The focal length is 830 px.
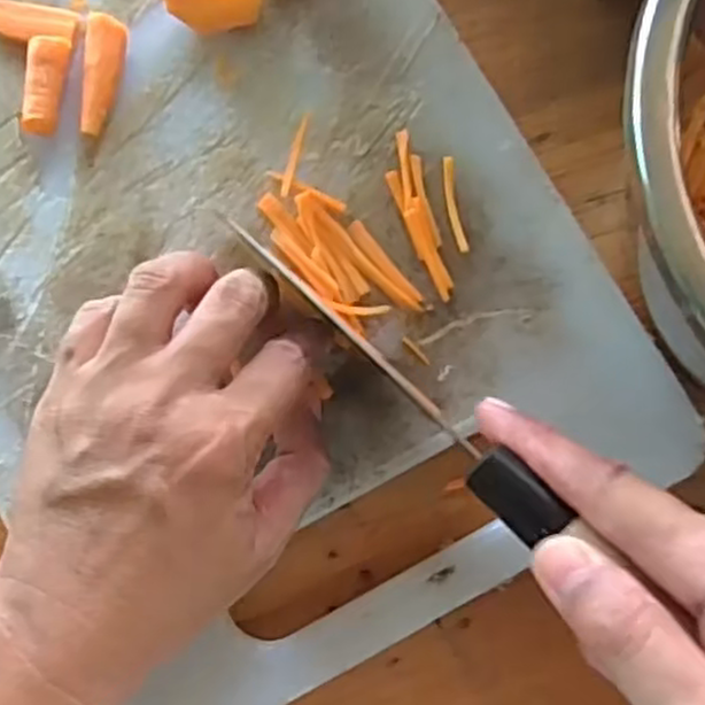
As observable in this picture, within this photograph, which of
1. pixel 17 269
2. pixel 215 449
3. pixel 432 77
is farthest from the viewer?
pixel 432 77

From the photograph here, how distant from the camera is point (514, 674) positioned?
12.10 inches

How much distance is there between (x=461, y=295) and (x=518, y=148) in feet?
0.213

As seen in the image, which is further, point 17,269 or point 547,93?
point 547,93

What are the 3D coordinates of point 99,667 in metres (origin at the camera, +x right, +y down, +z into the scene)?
(-0.078, 0.097, 0.237)

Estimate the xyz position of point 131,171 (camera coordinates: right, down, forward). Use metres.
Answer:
(-0.090, -0.071, 0.335)

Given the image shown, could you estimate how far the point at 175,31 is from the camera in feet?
1.152

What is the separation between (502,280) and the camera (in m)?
0.335

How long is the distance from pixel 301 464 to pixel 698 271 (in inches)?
5.40

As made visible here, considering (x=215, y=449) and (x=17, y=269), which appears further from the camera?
(x=17, y=269)

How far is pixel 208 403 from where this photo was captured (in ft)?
0.832

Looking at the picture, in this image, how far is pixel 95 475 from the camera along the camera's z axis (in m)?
0.247

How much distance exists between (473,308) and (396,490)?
0.253 feet

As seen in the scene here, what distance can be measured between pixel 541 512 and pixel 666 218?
0.093m

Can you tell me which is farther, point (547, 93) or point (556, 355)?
point (547, 93)

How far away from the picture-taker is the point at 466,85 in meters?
0.353

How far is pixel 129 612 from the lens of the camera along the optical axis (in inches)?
9.41

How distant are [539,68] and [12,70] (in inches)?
8.58

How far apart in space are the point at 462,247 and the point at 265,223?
0.078 metres

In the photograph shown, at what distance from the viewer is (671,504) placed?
22.7 cm

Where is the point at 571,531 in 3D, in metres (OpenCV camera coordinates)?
(0.061, 0.052, 0.239)

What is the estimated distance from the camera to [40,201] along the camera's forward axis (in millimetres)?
329

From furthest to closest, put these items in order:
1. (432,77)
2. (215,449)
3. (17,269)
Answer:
(432,77) → (17,269) → (215,449)
